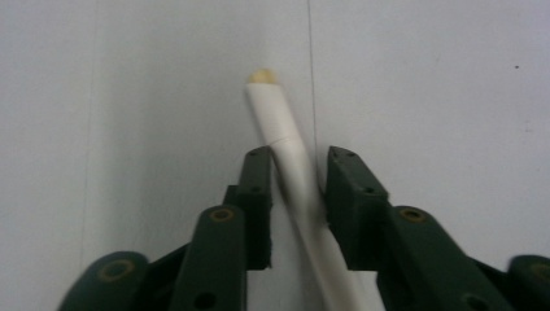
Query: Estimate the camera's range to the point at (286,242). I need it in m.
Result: Somewhere near 0.109 metres.
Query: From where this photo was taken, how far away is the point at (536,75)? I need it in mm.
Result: Its depth is about 116 millimetres.
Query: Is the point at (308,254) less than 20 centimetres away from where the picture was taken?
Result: yes
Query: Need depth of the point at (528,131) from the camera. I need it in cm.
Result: Around 11.4 centimetres.
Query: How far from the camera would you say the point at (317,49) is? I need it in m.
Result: 0.118 metres or so.
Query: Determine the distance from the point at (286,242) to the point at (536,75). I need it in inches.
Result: That's roughly 4.9 inches.
